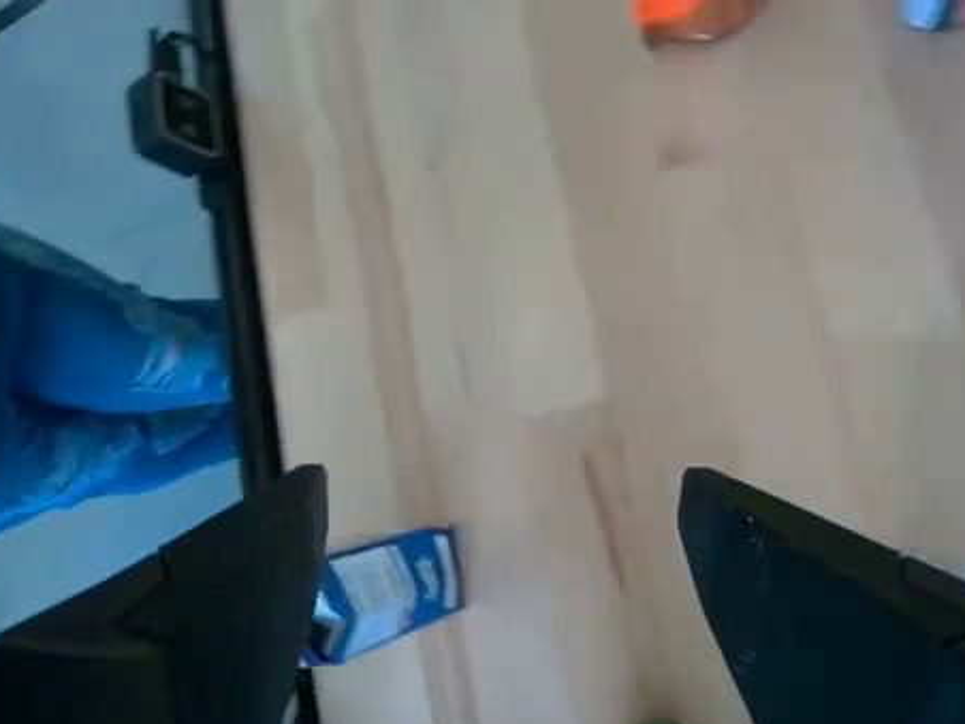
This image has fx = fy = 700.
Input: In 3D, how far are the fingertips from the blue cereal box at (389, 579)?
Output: 173 mm
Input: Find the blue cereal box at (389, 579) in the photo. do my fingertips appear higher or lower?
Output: higher
